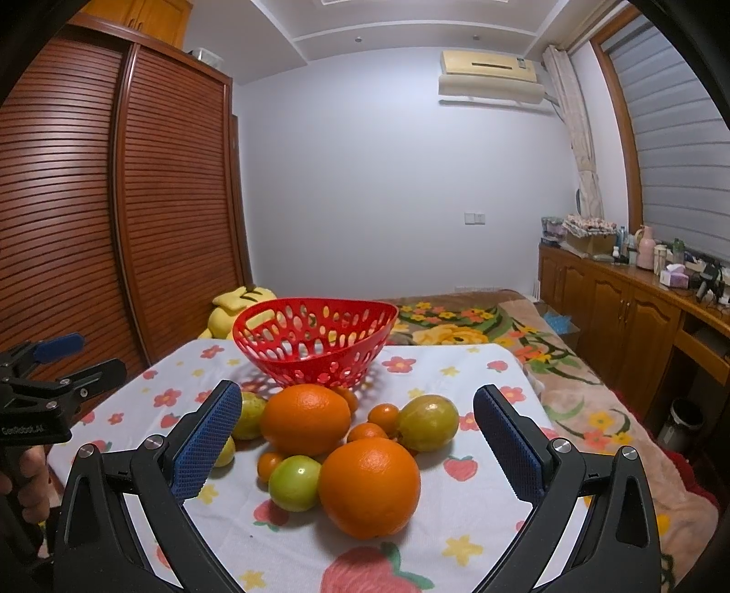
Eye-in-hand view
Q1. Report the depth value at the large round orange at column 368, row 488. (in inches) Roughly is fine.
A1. 6 in

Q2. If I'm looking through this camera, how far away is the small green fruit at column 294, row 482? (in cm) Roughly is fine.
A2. 19 cm

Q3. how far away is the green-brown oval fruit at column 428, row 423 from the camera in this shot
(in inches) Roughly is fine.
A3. 10 in

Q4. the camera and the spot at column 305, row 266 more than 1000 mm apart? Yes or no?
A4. yes

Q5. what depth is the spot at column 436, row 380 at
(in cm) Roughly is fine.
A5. 39 cm

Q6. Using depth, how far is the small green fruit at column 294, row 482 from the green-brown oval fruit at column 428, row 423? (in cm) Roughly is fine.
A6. 13 cm

